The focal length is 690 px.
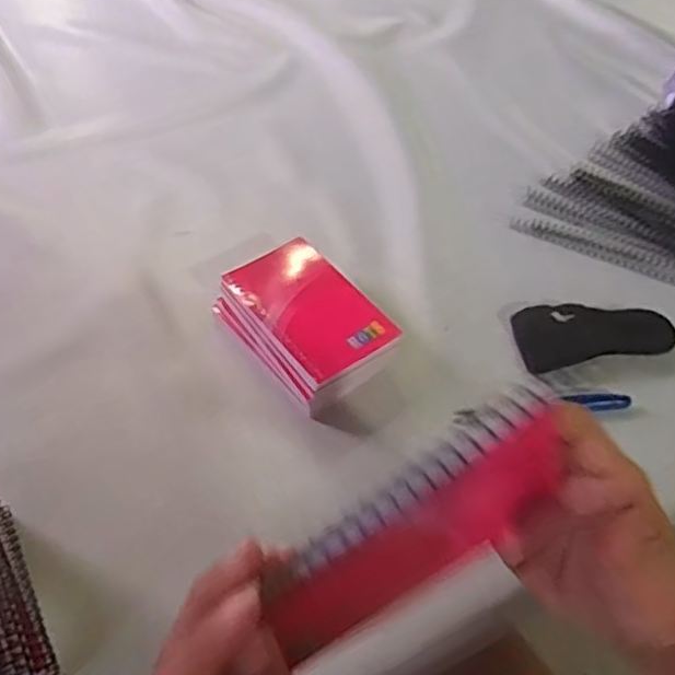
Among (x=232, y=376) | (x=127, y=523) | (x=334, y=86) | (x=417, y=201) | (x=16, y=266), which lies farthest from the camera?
(x=334, y=86)

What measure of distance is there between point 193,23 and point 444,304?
0.515 metres

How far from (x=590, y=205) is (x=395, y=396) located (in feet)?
0.897

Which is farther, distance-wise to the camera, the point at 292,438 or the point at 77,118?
the point at 77,118

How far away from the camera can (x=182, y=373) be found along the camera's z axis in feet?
1.766

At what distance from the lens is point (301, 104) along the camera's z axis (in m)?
0.725

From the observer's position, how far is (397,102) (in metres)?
0.735

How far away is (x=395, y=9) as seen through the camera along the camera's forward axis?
846 mm

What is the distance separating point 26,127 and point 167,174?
17.0 centimetres

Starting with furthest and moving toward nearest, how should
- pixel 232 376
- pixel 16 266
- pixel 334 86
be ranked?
1. pixel 334 86
2. pixel 16 266
3. pixel 232 376

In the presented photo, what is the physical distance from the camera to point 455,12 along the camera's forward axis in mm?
825

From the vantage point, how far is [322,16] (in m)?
0.857

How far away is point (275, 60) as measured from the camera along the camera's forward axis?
2.541ft

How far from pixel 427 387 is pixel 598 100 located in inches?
16.35

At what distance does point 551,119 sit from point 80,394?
0.539 meters

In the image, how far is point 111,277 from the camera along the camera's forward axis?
587mm

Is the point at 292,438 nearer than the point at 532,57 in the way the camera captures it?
Yes

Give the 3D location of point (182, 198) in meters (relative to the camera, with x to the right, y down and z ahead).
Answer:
(-0.149, -0.133, 0.648)

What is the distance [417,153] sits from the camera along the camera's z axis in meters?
0.688

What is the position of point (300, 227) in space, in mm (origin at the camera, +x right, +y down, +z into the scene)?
(-35, -101, 629)

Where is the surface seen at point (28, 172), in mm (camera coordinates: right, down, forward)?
(-305, -163, 657)

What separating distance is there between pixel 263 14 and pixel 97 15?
0.690 ft

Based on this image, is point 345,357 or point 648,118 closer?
point 345,357
